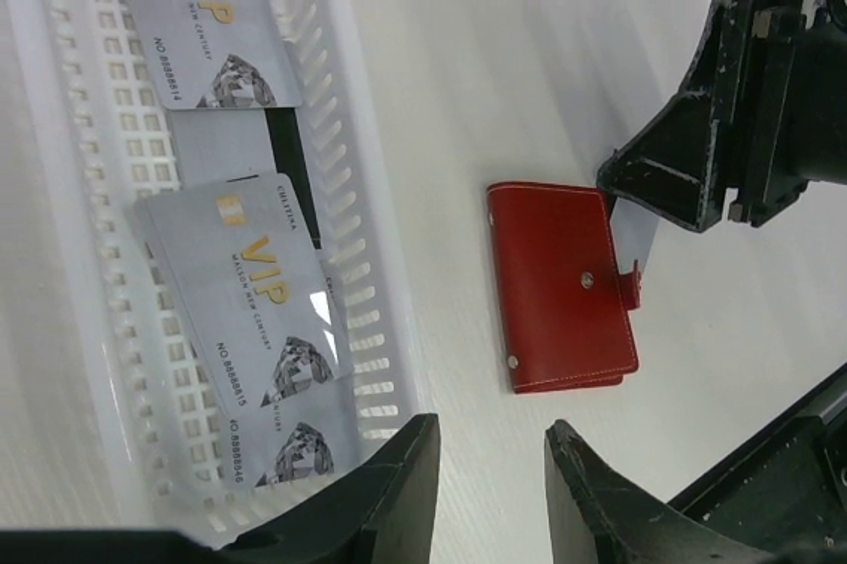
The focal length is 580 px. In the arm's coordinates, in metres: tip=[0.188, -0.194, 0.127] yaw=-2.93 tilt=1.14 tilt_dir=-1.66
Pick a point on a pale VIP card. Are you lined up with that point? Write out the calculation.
Pale VIP card: pixel (216, 55)
Spot straight below the gripper: (346, 445)
Error right in the picture: about -0.064 m
Error up in the picture: about 0.149 m
Picture right, in the arm's axes = (cos(yaw), sin(yaw)) = (cos(-2.93), sin(-2.93)) = (-0.978, -0.210)
Picture up, in the arm's axes = (-sin(yaw), cos(yaw)) = (0.210, -0.978)
Move = error right * picture right + error up * picture up = -0.064 * (-0.978, -0.210) + 0.149 * (0.210, -0.978) = (0.094, -0.132) m
Target = tip + move = (0.188, -0.194) + (0.094, -0.132) = (0.282, -0.326) m
Length of the move = sqrt(0.094^2 + (-0.132)^2) = 0.162 m
Lined up (within 0.02 m)? 0.162 >= 0.02, so no
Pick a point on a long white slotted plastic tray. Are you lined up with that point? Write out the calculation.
Long white slotted plastic tray: pixel (105, 141)
Spot straight below the gripper: (346, 445)
Error right in the picture: about -0.097 m
Error up in the picture: about 0.106 m
Picture right, in the arm's axes = (cos(yaw), sin(yaw)) = (cos(-2.93), sin(-2.93)) = (-0.978, -0.210)
Picture up, in the arm's axes = (-sin(yaw), cos(yaw)) = (0.210, -0.978)
Move = error right * picture right + error up * picture up = -0.097 * (-0.978, -0.210) + 0.106 * (0.210, -0.978) = (0.117, -0.083) m
Target = tip + move = (0.188, -0.194) + (0.117, -0.083) = (0.305, -0.277) m
Length of the move = sqrt(0.117^2 + (-0.083)^2) = 0.143 m
Lined up (within 0.02 m)? 0.143 >= 0.02, so no
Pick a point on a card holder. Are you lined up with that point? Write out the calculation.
Card holder: pixel (568, 302)
Spot straight below the gripper: (346, 445)
Error right in the picture: about 0.109 m
Error up in the picture: about 0.075 m
Picture right, in the arm's axes = (cos(yaw), sin(yaw)) = (cos(-2.93), sin(-2.93)) = (-0.978, -0.210)
Picture up, in the arm's axes = (-sin(yaw), cos(yaw)) = (0.210, -0.978)
Move = error right * picture right + error up * picture up = 0.109 * (-0.978, -0.210) + 0.075 * (0.210, -0.978) = (-0.091, -0.096) m
Target = tip + move = (0.188, -0.194) + (-0.091, -0.096) = (0.097, -0.290) m
Length of the move = sqrt((-0.091)^2 + (-0.096)^2) = 0.132 m
Lined up (within 0.02 m)? 0.132 >= 0.02, so no
